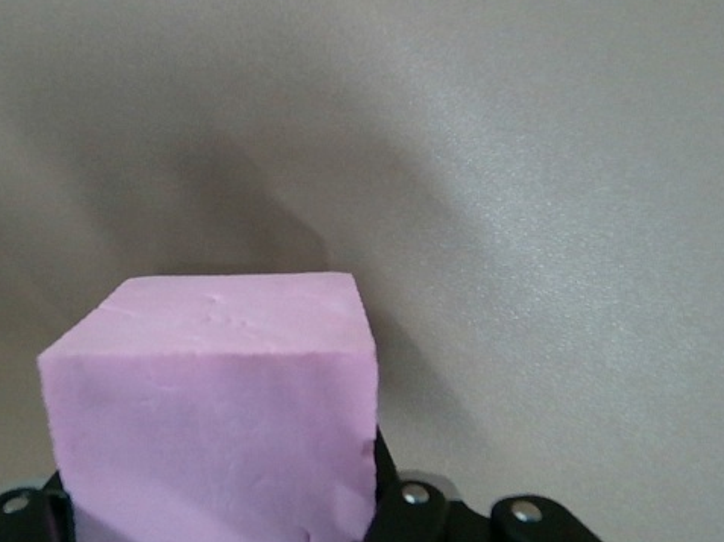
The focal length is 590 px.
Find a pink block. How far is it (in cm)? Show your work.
Location: (210, 401)
Endpoints: (52, 433), (375, 426)
Size in the image = √((375 - 52)² + (433 - 426)²) = 323 px
Physical size ≈ 6.1 cm
Distance from the camera = focal length · physical size / size in the image = 590 · 6.1 / 323 = 11.1 cm
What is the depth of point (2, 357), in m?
0.211
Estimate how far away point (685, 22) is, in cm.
16.6
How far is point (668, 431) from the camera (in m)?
0.177
